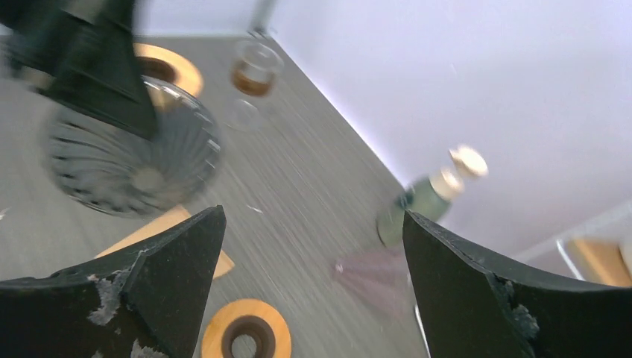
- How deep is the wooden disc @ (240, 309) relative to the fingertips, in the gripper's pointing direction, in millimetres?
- 39 millimetres
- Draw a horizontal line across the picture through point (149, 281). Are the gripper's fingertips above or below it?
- above
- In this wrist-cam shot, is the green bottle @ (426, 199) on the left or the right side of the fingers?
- right
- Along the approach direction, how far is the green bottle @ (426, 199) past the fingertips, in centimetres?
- 20.5 centimetres
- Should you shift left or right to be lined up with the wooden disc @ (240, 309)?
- left
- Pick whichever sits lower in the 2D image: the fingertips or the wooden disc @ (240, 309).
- the wooden disc @ (240, 309)
